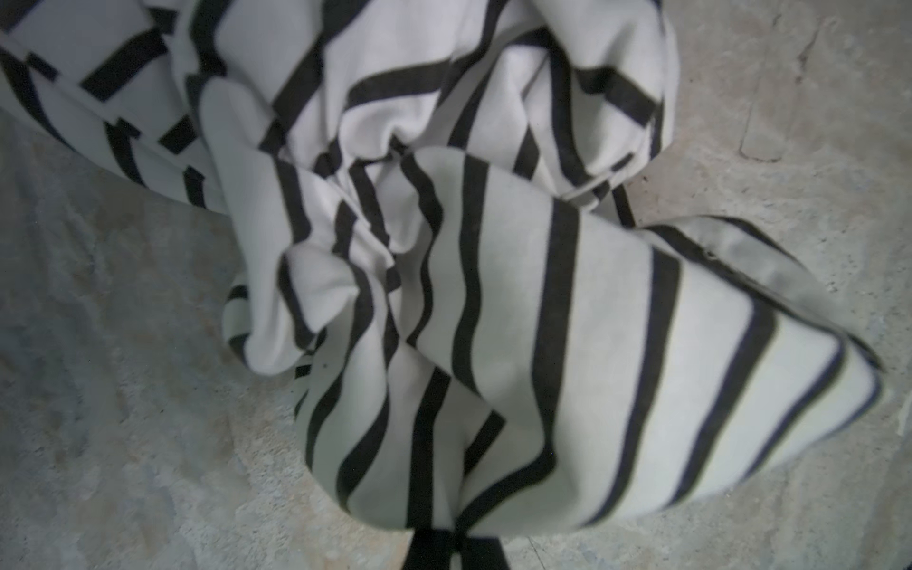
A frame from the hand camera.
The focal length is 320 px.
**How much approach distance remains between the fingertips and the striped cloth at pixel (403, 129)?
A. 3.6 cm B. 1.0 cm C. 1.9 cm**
A.

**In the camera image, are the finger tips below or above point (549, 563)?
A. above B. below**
A.

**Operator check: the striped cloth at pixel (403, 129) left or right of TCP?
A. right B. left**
B.

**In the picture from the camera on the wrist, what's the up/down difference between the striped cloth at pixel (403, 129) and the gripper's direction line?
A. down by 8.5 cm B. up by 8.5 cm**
B.

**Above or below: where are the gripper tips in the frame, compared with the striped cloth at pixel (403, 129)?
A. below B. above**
A.

